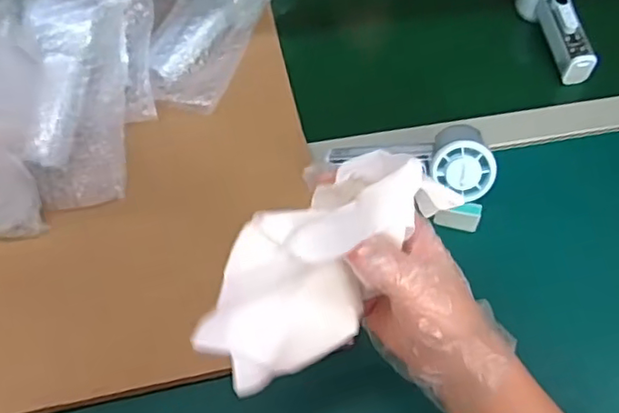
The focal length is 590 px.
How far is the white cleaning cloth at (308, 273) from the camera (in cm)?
34.1
